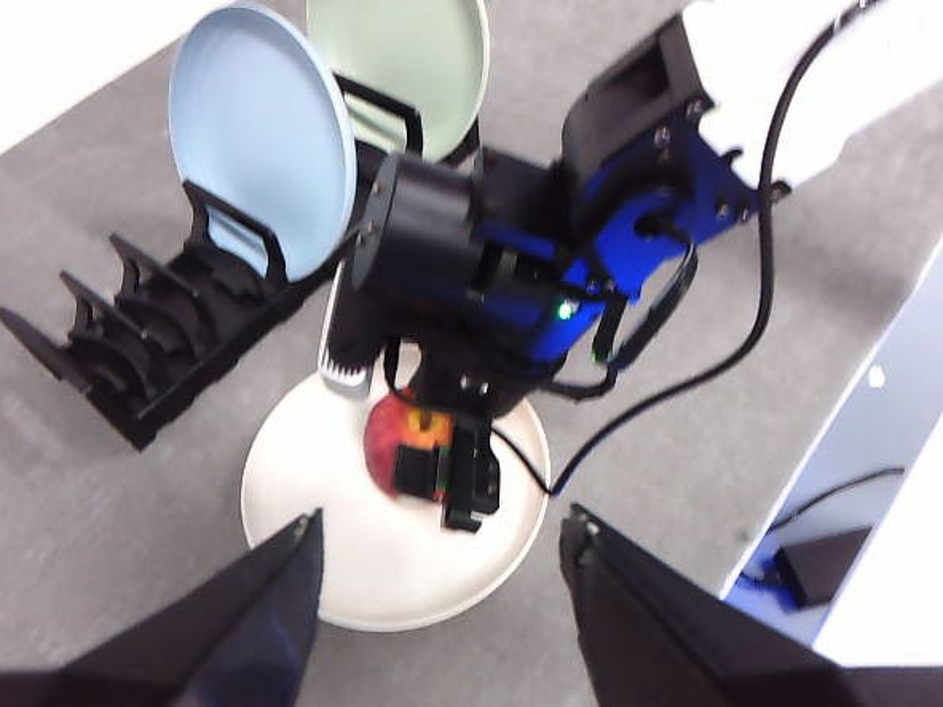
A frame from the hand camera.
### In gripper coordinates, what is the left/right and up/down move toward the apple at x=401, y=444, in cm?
2.6 centimeters to the left; 11.4 centimeters down

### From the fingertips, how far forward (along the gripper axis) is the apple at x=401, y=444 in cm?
27.9 centimeters

